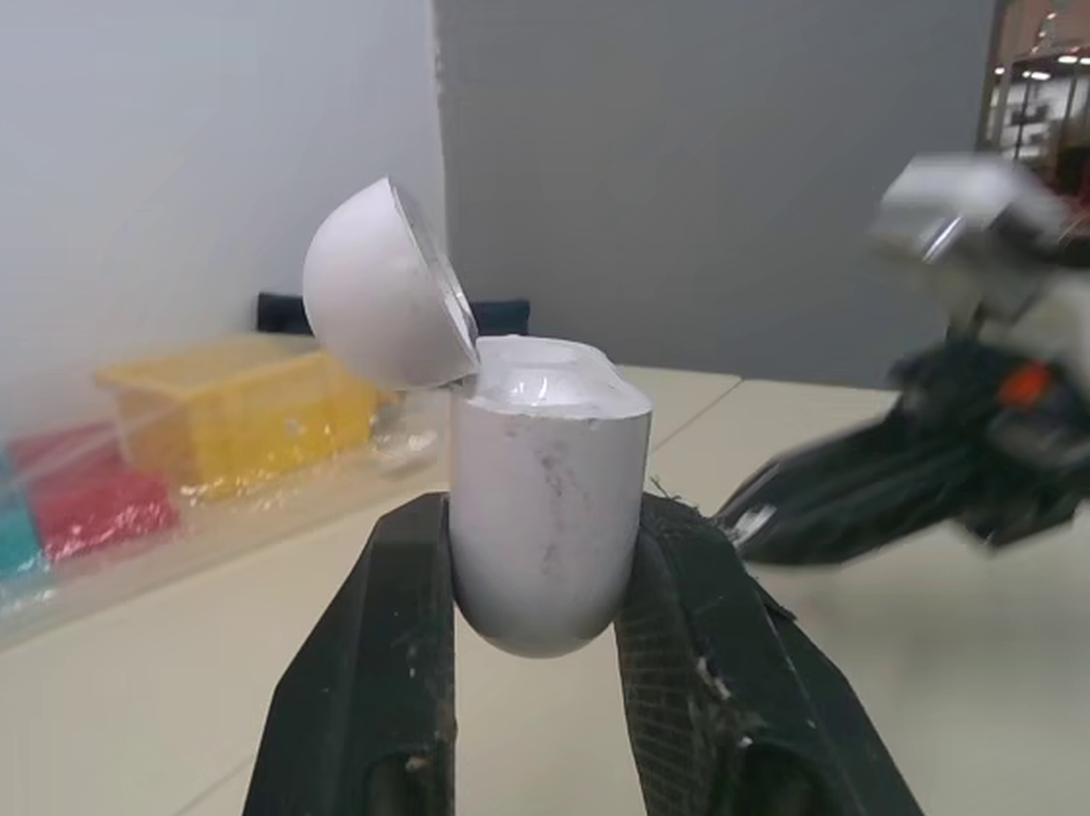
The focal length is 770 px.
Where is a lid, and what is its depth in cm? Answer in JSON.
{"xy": [383, 296], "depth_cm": 7.3}
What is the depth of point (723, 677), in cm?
6.2
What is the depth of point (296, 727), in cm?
6.1
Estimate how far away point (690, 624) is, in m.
0.07
